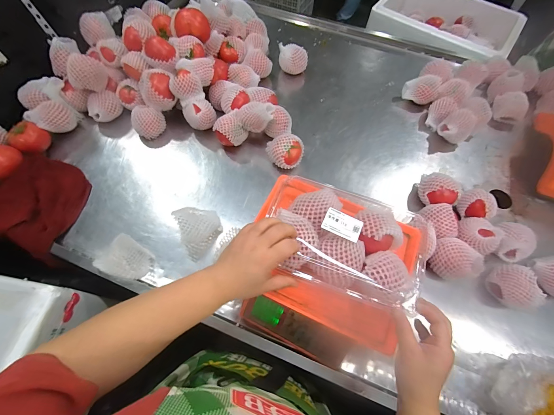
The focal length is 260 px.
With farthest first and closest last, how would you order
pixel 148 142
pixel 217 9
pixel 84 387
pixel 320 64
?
pixel 320 64 > pixel 217 9 > pixel 148 142 > pixel 84 387

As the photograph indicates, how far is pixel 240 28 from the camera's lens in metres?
0.875

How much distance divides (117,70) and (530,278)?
1.133m

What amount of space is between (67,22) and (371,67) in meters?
0.941

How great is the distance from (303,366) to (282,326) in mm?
107

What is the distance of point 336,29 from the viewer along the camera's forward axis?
1036mm

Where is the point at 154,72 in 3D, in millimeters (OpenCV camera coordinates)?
(-326, -359, 695)

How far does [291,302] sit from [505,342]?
46.9cm

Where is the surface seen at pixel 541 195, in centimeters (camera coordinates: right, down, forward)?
(68.4, -3.1, 67.4)

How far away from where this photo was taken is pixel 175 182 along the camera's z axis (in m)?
0.683

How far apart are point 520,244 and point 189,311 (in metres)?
0.680

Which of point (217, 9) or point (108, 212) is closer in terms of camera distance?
point (108, 212)

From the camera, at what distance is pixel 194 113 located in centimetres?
68.2

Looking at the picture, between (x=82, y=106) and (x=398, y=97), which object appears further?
(x=398, y=97)

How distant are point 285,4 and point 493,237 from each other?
245.9 cm

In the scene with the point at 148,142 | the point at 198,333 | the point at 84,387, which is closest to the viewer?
the point at 84,387

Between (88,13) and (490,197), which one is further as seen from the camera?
(88,13)

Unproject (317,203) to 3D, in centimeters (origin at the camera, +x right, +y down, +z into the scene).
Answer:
(7.1, -0.7, 45.2)

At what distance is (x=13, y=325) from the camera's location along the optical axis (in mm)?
470

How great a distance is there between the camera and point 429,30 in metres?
0.992

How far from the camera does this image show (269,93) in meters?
0.753

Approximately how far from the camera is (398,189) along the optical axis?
69.5cm

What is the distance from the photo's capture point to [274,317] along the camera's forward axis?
0.491 m
